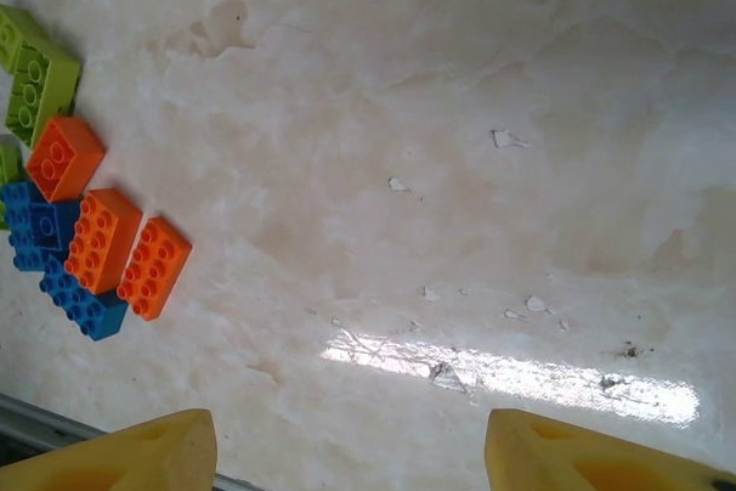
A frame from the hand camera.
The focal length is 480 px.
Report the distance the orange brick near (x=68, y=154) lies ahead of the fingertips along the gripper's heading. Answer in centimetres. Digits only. 23.1
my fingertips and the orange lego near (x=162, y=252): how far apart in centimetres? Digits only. 23.0
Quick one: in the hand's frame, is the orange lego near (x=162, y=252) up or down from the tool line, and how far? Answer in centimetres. 5.4 down
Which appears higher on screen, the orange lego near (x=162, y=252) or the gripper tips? the orange lego near (x=162, y=252)
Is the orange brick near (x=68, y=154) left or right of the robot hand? left
